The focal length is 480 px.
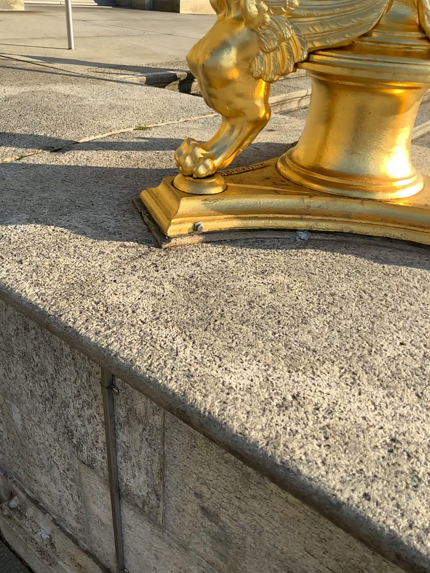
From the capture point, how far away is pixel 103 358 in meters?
0.63

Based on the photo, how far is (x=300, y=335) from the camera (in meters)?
0.67

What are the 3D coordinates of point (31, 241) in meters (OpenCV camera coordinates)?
(-0.33, -0.07, 0.86)

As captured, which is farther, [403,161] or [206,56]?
[403,161]

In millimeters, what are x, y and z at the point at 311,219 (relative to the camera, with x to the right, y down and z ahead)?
(191, -120, 933)

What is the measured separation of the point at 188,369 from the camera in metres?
0.61

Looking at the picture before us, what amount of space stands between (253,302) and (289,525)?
1.14 feet

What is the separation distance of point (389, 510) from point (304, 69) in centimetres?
67

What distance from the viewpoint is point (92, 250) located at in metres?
0.84

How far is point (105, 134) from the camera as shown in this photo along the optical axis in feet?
4.69

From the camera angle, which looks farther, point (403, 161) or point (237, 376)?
point (403, 161)

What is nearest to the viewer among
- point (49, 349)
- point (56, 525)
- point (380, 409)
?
point (380, 409)

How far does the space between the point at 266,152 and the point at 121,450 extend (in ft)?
3.11

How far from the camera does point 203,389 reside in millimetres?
578

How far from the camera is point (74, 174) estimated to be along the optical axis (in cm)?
114

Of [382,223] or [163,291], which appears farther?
[382,223]

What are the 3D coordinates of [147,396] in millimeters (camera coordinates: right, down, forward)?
(-83, 145, 594)

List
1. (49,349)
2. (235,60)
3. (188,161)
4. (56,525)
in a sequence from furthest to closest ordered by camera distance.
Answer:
(56,525) → (49,349) → (188,161) → (235,60)

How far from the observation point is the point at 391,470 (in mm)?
493

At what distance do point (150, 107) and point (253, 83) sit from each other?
3.47 feet

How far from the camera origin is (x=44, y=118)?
1542mm

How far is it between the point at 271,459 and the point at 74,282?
0.42 meters

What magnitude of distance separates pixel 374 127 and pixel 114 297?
0.59m
